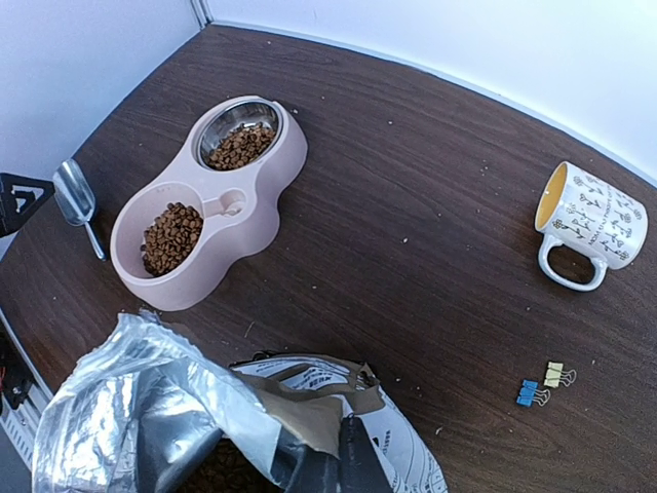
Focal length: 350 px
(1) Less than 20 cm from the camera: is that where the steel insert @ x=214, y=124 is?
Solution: no
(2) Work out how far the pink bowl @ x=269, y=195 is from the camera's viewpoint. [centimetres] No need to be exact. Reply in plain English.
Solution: The camera is 40 cm from the pink bowl @ x=269, y=195.
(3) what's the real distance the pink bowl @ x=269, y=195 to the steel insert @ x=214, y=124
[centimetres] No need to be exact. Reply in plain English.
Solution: I'd say 14 cm.
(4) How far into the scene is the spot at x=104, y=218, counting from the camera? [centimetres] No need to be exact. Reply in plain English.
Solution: I'd say 44 cm.
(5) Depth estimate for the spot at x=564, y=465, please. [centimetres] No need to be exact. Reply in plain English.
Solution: Close to 26 cm.
